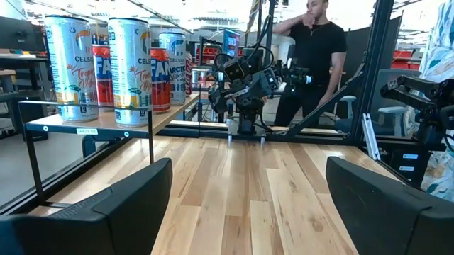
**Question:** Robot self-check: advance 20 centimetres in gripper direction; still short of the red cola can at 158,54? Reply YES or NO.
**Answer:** YES.

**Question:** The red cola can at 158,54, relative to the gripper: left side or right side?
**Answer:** Left.

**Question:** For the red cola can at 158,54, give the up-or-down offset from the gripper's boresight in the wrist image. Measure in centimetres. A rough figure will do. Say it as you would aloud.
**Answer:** Four centimetres up.

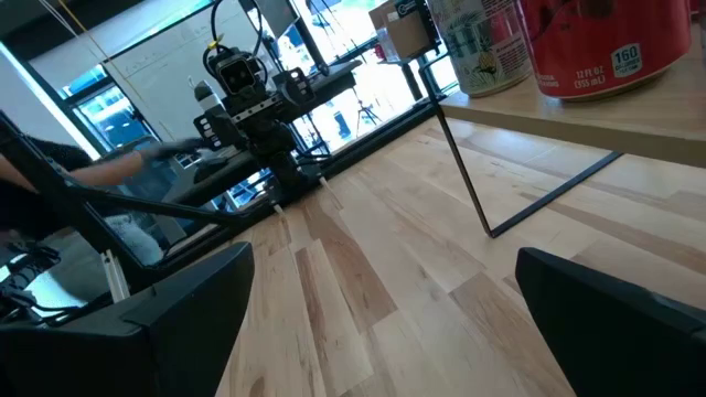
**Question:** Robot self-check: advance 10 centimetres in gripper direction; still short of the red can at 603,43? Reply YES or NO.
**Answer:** NO.

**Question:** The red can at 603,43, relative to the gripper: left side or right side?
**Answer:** Right.

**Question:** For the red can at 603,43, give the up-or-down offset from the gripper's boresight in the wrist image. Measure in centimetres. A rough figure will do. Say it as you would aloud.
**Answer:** Seven centimetres up.

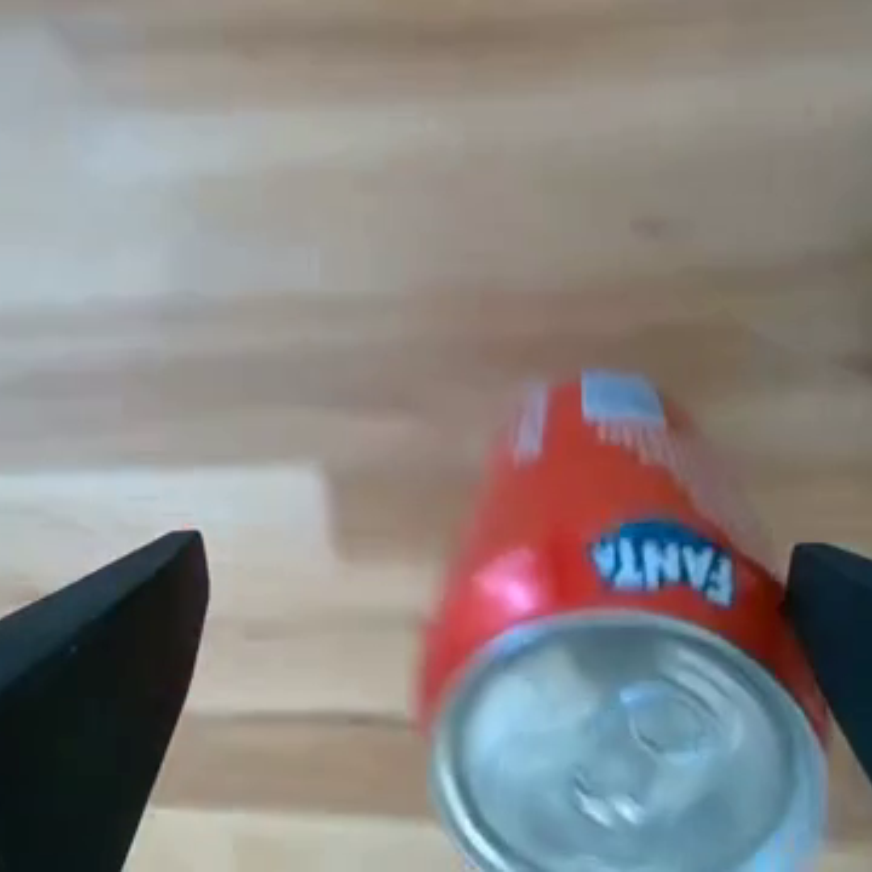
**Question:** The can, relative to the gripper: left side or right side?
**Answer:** Right.

